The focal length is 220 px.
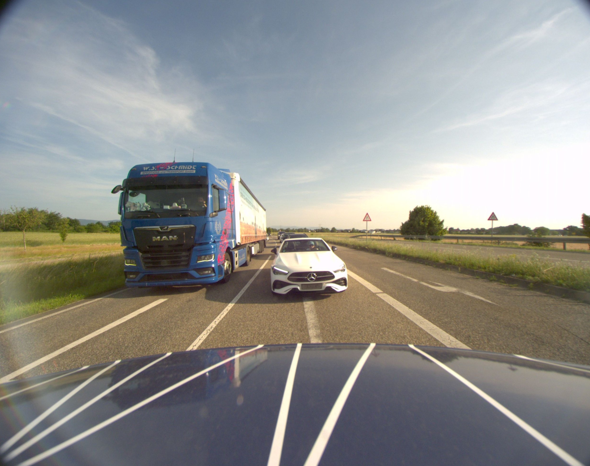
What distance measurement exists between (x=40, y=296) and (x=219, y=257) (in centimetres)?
563

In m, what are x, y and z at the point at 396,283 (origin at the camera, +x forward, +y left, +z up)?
(6.83, -3.25, -1.61)

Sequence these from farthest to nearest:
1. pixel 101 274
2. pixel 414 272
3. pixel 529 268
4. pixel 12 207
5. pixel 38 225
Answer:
pixel 38 225 > pixel 12 207 > pixel 101 274 > pixel 414 272 > pixel 529 268

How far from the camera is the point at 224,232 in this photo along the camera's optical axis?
22.9ft

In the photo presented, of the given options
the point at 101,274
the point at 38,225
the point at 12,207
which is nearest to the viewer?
the point at 101,274

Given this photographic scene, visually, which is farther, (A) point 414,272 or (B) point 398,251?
(B) point 398,251

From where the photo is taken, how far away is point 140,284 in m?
5.59

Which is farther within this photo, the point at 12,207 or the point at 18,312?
the point at 12,207

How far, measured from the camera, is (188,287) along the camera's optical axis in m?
5.68

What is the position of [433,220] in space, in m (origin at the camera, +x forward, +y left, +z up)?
(31.22, -20.28, 1.88)

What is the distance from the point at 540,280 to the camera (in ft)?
17.2

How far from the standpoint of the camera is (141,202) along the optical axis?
6.59 metres

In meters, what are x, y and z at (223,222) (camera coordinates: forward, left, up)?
(6.88, 2.23, 0.33)

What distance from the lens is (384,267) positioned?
9.54 meters

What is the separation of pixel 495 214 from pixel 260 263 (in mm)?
20078

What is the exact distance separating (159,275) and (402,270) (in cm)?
836

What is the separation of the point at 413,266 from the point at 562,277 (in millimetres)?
4632

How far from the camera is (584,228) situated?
17755 mm

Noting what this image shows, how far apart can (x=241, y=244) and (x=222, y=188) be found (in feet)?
8.78

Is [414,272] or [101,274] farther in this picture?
[101,274]

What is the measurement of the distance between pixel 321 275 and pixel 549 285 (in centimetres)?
537

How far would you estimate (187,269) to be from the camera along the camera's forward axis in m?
5.64

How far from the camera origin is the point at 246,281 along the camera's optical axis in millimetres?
7720
